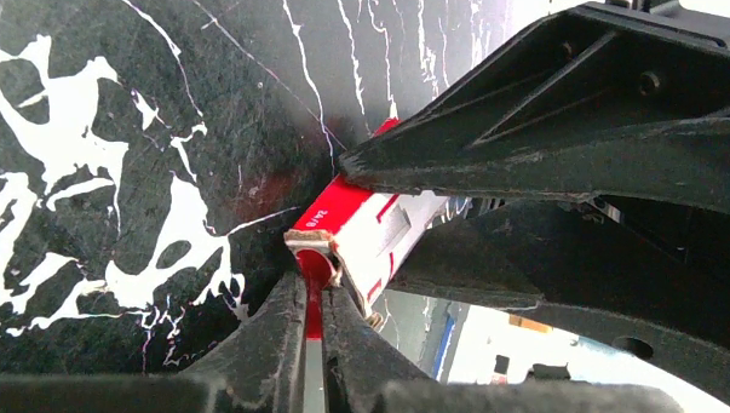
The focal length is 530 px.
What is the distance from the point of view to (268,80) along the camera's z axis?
0.405ft

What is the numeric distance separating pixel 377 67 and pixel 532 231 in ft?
0.250

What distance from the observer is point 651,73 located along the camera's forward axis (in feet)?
0.433

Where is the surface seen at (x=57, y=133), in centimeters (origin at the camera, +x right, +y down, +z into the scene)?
(-4.5, -1.1, 7.3)

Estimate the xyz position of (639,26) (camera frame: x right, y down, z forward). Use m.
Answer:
(0.067, -0.044, 0.135)

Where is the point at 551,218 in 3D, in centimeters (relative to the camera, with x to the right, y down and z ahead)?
(6.0, 0.4, 17.6)

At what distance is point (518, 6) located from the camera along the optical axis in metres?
0.462

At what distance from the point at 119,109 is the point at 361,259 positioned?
74 millimetres

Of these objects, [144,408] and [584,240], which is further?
[584,240]

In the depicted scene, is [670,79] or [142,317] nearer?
[142,317]

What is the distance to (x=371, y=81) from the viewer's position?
183 mm

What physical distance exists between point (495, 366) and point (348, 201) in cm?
69.1

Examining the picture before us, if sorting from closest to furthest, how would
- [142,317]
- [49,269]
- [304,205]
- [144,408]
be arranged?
[144,408] → [49,269] → [142,317] → [304,205]

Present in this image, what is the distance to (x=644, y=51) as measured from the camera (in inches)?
5.21

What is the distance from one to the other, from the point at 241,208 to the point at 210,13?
0.044 meters

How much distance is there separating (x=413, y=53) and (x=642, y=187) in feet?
0.413

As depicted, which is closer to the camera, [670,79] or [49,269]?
[49,269]

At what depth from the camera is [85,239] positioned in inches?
3.18

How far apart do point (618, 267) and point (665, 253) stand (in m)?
0.014

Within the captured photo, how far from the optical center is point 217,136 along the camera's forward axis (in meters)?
0.109

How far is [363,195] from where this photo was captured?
145mm

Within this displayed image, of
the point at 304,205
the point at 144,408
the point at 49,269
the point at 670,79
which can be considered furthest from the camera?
the point at 304,205

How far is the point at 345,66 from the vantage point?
6.38 inches
